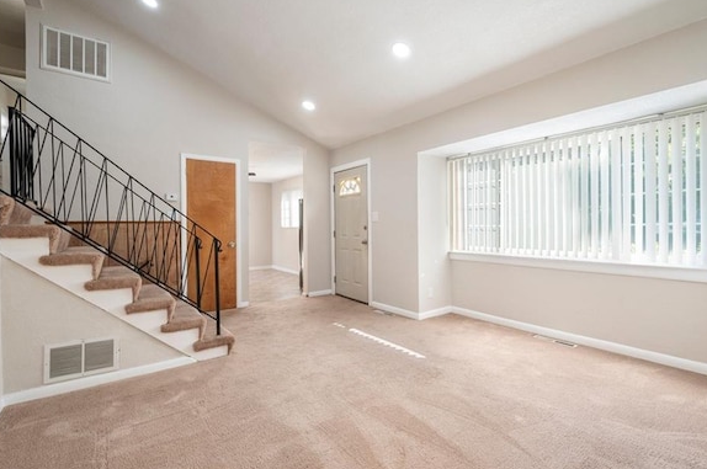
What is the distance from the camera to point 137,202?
4397 millimetres

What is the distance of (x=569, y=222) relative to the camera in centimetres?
354

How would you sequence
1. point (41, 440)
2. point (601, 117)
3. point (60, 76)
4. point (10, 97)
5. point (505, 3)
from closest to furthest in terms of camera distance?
point (41, 440), point (505, 3), point (601, 117), point (60, 76), point (10, 97)

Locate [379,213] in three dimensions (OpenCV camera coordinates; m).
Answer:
(0.39, -0.31, 5.04)

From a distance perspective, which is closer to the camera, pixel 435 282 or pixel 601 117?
pixel 601 117

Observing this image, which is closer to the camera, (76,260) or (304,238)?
(76,260)

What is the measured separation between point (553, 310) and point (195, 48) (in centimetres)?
506

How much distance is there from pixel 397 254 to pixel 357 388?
7.86 ft

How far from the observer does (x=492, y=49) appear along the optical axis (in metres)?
2.91

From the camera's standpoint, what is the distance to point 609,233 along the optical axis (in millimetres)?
3260

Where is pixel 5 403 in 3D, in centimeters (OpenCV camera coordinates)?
(-234, 113, 247)

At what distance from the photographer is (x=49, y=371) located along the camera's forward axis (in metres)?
2.62

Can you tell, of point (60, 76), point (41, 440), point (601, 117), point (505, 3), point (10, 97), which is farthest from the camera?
point (10, 97)

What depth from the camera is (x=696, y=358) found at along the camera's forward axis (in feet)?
9.00

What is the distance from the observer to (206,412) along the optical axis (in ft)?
7.66

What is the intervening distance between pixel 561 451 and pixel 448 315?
2.77 metres

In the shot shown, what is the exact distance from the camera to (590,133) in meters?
3.31

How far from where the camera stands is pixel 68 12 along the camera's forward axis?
3.95 meters

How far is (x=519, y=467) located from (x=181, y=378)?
96.4 inches

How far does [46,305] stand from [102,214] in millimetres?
1917

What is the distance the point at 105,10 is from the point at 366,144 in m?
3.46

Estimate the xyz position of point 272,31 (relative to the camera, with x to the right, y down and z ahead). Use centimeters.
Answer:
(-80, -202, 346)

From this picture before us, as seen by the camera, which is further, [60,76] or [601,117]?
[60,76]
